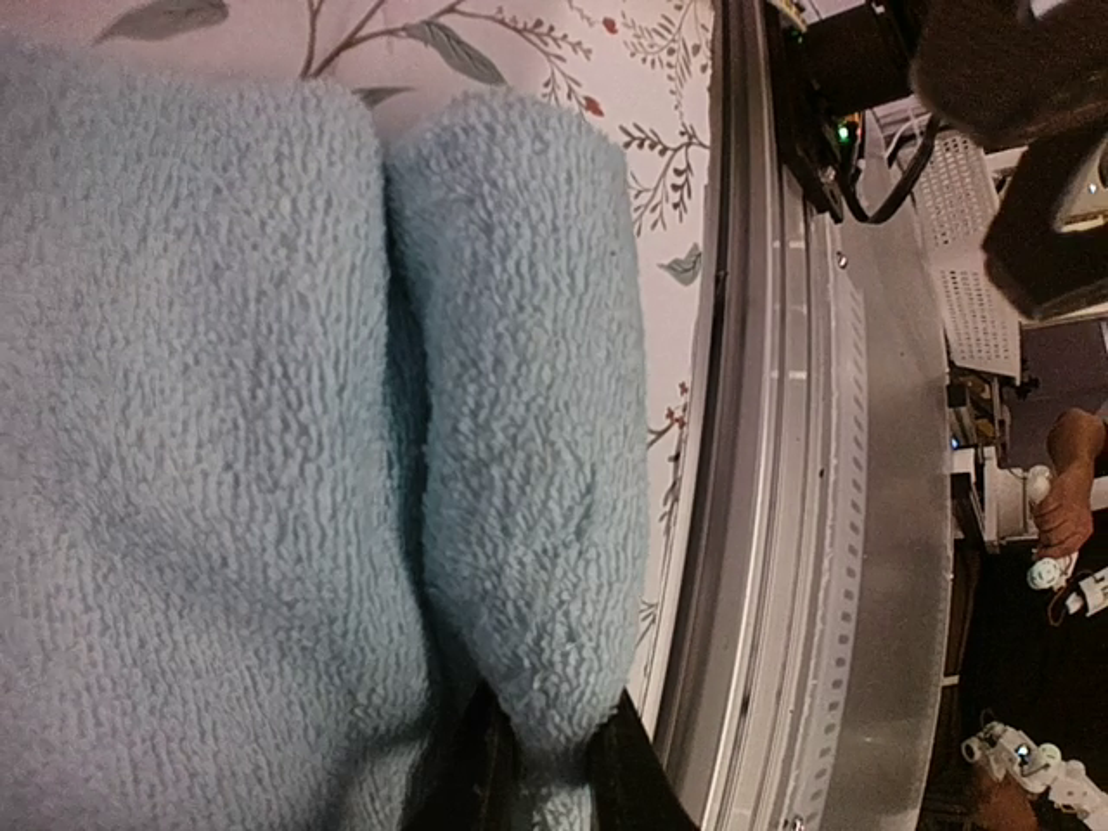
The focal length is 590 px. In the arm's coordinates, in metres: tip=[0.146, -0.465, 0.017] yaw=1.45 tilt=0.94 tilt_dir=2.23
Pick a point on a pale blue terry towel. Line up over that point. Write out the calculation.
Pale blue terry towel: at (220, 658)
Spot straight below the gripper: (488, 683)
Error right in the image ≈ -0.054 m
Error up in the image ≈ 0.016 m
Image right, in the arm's axes = (cos(yaw), sin(yaw)) = (cos(1.45), sin(1.45)) = (0.121, 0.993)
Image up, in the arm's axes = (-sin(yaw), cos(yaw)) = (-0.993, 0.121)
Move = error right × image right + error up × image up = -0.054 × (0.121, 0.993) + 0.016 × (-0.993, 0.121) = (-0.022, -0.052) m
Goal = tip + move = (0.146, -0.465) + (-0.022, -0.052) = (0.124, -0.517) m
Distance to move = √((-0.022)² + (-0.052)²) = 0.056 m
Lined up before moving (within 0.02 m)? 0.056 ≥ 0.02, so no
